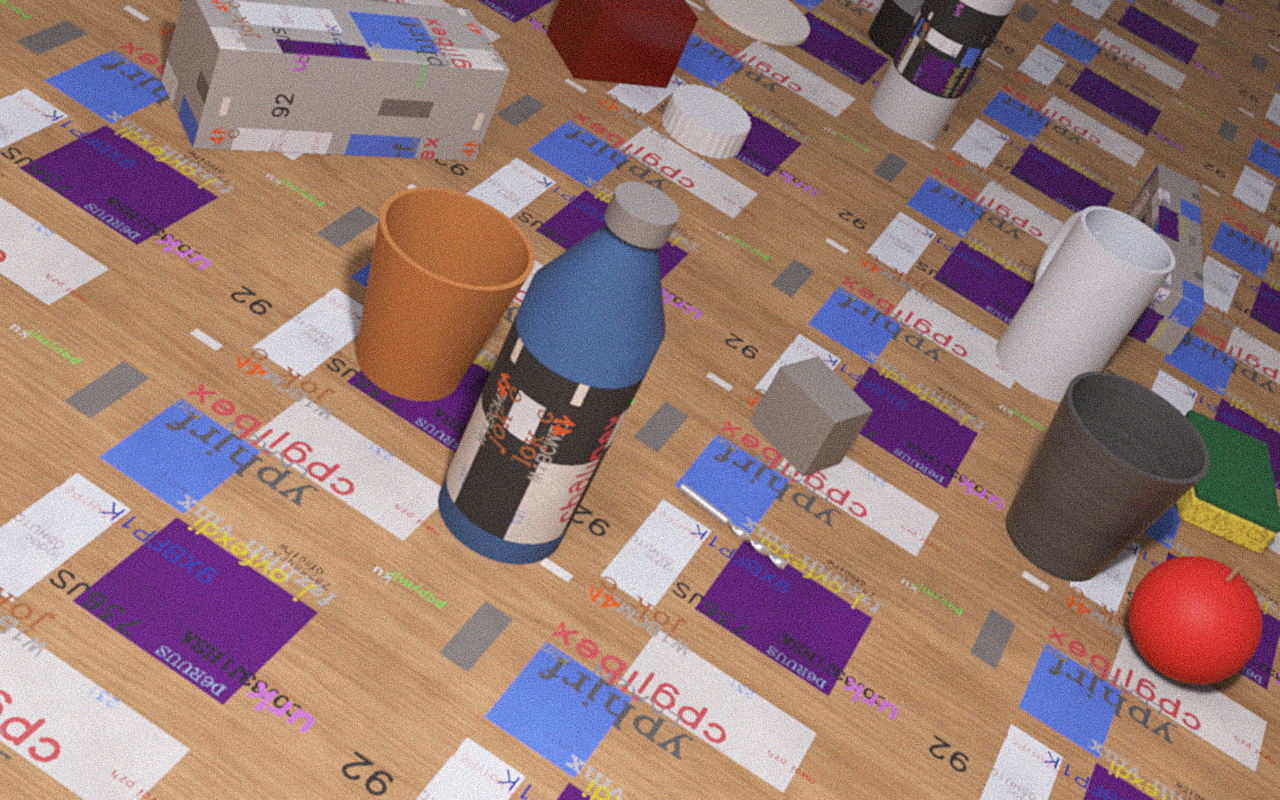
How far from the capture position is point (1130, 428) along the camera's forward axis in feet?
3.43

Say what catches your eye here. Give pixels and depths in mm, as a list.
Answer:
- cap (706, 121): 1239 mm

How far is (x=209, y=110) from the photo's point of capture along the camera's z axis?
1011mm

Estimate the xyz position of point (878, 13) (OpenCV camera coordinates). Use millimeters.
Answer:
(198, -321, 1495)

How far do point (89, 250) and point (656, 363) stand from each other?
0.32 m

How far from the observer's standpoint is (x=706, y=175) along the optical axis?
122.5 cm

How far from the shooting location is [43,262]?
0.91 meters

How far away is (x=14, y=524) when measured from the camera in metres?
0.77

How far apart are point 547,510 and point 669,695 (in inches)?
4.09

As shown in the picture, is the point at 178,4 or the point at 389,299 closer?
the point at 389,299

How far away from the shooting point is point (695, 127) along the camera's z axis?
1.23 m

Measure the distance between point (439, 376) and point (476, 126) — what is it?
241 millimetres

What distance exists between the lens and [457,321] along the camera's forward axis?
2.928ft

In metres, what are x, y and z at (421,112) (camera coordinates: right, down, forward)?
(-0.131, -0.172, 1.080)

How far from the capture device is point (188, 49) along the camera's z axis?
1.02 m

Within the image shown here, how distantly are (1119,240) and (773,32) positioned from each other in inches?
14.89

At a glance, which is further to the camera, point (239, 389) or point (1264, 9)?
point (1264, 9)

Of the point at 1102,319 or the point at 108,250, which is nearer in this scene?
the point at 108,250
